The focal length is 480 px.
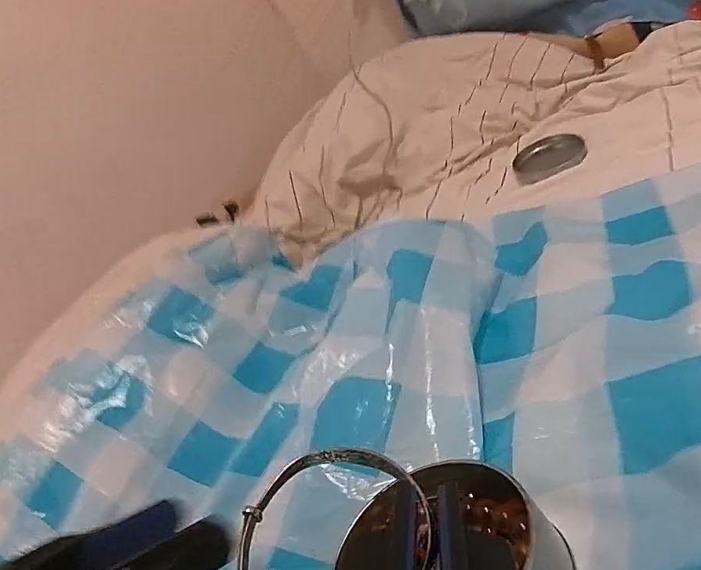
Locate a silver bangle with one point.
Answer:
[293,468]

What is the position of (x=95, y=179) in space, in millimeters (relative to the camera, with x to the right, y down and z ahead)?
(-475, -213, 797)

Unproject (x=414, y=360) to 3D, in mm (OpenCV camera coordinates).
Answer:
(37, 44, 279)

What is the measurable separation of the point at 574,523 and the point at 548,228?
0.919 feet

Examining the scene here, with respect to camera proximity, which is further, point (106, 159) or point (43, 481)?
point (106, 159)

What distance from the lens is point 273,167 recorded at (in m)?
0.883

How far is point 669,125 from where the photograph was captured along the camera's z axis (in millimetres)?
473

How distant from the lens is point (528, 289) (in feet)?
1.123

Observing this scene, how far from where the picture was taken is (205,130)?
0.968m

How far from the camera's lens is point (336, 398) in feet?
0.950

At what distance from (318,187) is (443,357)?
514 mm

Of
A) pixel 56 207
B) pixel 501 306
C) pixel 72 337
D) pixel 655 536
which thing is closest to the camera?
pixel 655 536

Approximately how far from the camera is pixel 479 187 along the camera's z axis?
630mm

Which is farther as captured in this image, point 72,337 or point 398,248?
point 72,337

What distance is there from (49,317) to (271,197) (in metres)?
0.426

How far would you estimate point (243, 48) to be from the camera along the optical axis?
1.067 meters

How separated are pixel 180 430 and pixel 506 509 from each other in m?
0.328

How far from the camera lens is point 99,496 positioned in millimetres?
347
